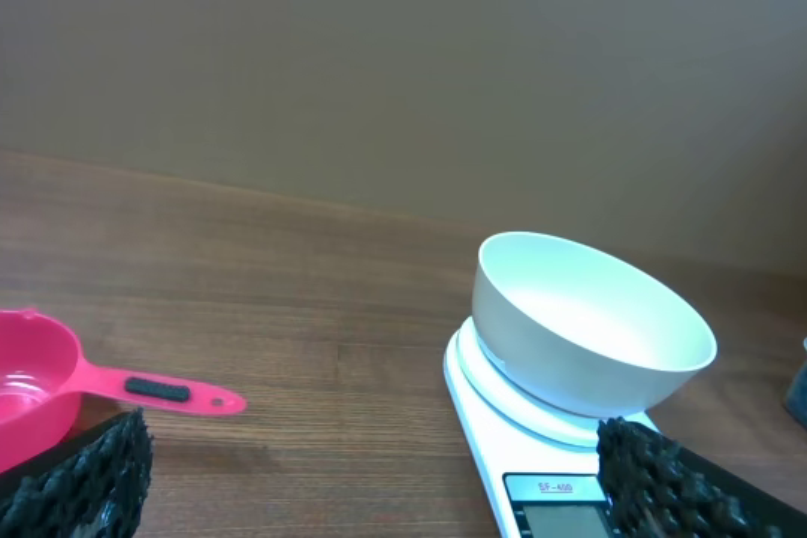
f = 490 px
what's the forward distance to the pink scoop located at x=2, y=371 from the fingertips along the tool axis
Give it in inches. Roughly is fine. Just the number. 6
how far r the fingers from the white bowl located at x=540, y=296
Give it in inches. Roughly is fine. Just the number. 14
Report the distance the white scale located at x=532, y=441 lies ahead of the fingertips along the gripper's heading. Give it in inches. Roughly is fine. Just the number. 6
The white scale located at x=532, y=441 sideways from the fingers: how far? Give it in inches. Roughly is fine. right by 4
Is the pink scoop located at x=2, y=371 on the left or right of the gripper as seen in the photo? left
